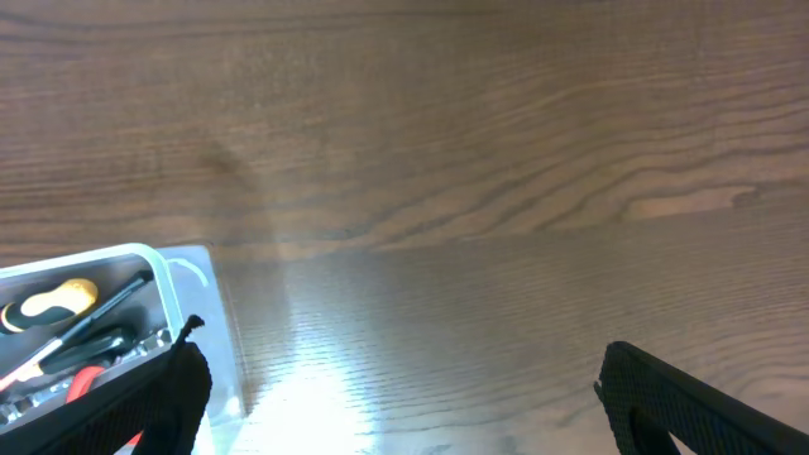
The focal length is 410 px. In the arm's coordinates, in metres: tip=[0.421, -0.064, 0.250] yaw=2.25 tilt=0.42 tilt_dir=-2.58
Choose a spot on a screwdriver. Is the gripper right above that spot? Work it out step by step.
Screwdriver: at (43, 309)
Spot straight below the gripper: (386, 262)
Offset right in the image ≈ -0.266 m
Offset up in the image ≈ -0.033 m
Image right, in the arm's axes = (cos(yaw), sin(yaw)) = (cos(2.25), sin(2.25)) = (-0.628, 0.778)
Image up, in the arm's axes = (-sin(yaw), cos(yaw)) = (-0.778, -0.628)
Move = offset right · image right + offset up · image up = -0.266 · (-0.628, 0.778) + (-0.033) · (-0.778, -0.628) = (0.193, -0.186) m
Goal = tip + move = (0.421, -0.064) + (0.193, -0.186) = (0.614, -0.250) m
Distance to move = √(0.193² + (-0.186)²) = 0.268 m
Lined up (within 0.02 m)? 0.268 ≥ 0.02, so no
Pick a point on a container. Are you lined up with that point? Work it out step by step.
Container: at (181, 296)
Spot straight below the gripper: (386, 262)
Offset right in the image ≈ -0.175 m
Offset up in the image ≈ -0.029 m
Image right, in the arm's axes = (cos(yaw), sin(yaw)) = (cos(2.25), sin(2.25)) = (-0.628, 0.778)
Image up, in the arm's axes = (-sin(yaw), cos(yaw)) = (-0.778, -0.628)
Move = offset right · image right + offset up · image up = -0.175 · (-0.628, 0.778) + (-0.029) · (-0.778, -0.628) = (0.132, -0.118) m
Goal = tip + move = (0.421, -0.064) + (0.132, -0.118) = (0.553, -0.182) m
Distance to move = √(0.132² + (-0.118)²) = 0.177 m
Lined up (within 0.02 m)? 0.177 ≥ 0.02, so no
